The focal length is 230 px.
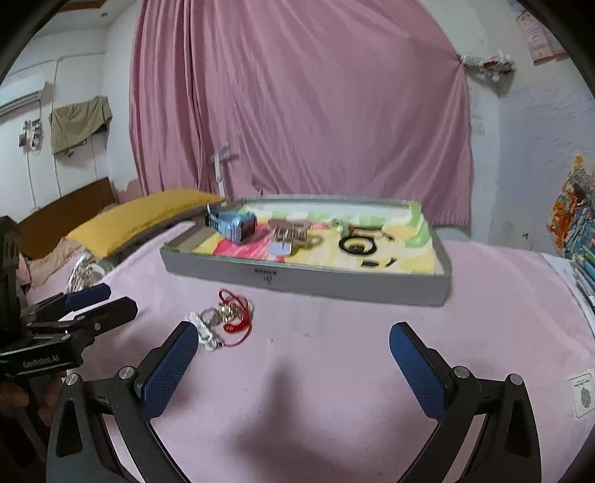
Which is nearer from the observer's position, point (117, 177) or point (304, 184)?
point (304, 184)

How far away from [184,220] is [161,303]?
0.663 meters

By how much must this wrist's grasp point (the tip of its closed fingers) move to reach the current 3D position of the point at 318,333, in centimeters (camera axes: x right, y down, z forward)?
(2.0, 2.6, 5.6)

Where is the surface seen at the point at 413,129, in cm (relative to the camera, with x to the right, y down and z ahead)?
(61.0, -66.6, 91.6)

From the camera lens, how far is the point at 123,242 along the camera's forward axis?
1.694 feet

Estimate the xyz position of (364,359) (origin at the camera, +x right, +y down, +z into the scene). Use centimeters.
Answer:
(5.3, 7.6, 15.7)

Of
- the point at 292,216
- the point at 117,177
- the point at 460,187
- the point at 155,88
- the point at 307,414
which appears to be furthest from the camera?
the point at 117,177

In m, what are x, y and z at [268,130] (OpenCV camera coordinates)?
(-0.149, -0.747, 1.180)

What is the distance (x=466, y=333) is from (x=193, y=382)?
235 millimetres

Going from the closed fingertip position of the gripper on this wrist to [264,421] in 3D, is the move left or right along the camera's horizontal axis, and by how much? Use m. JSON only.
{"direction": "left", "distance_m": 0.020}

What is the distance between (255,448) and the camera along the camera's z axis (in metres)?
0.102

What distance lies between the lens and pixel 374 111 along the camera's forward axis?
94.2 cm

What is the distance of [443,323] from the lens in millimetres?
173

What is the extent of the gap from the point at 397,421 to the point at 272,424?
80 millimetres

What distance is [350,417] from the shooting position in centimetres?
11.7

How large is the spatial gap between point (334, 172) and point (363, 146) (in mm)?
225

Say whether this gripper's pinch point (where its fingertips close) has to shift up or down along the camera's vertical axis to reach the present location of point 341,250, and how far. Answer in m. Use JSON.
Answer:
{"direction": "up", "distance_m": 0.048}

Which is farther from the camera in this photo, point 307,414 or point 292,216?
point 292,216

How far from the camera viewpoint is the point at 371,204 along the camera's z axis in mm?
401

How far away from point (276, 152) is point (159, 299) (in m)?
1.207

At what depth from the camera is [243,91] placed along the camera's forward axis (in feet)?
3.511

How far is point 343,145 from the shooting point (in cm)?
110.2

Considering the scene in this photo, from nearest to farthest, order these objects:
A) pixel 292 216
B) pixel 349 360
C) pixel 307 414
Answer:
pixel 307 414 → pixel 349 360 → pixel 292 216

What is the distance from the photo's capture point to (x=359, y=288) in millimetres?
204

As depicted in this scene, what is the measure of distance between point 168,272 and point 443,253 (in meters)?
0.353

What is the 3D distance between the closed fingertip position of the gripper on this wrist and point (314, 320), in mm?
75

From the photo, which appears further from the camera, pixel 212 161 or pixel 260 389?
pixel 212 161
